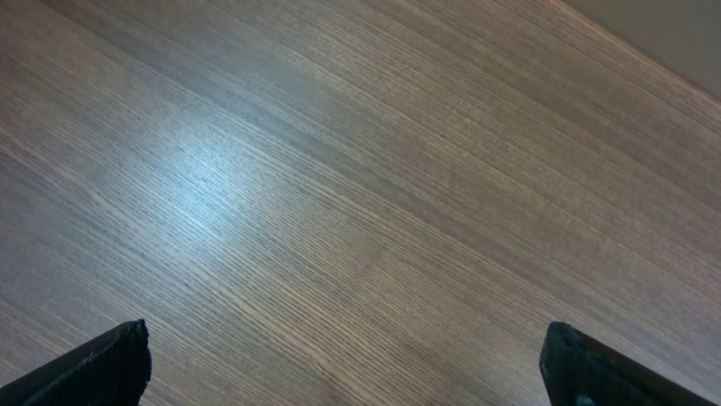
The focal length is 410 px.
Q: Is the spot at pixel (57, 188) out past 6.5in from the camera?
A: Yes
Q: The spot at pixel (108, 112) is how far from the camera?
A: It's about 0.307m away.
